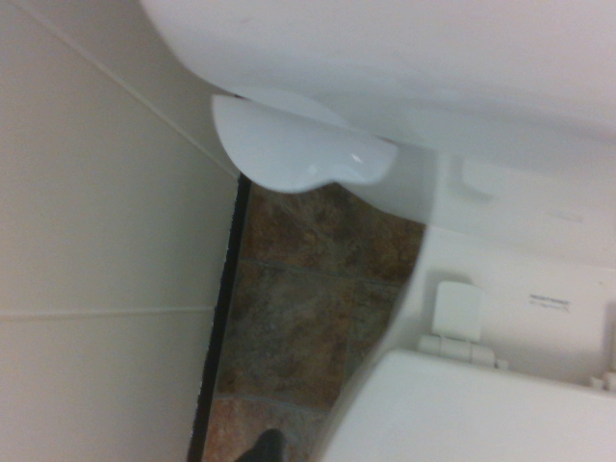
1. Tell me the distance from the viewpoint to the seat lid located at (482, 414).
about 44.2 cm
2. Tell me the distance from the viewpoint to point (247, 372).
about 94.0 cm
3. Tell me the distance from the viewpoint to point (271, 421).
about 92.9 cm
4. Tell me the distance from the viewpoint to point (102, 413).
about 55.6 cm
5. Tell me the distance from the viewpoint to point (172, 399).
about 74.0 cm
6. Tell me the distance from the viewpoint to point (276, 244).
about 95.7 cm
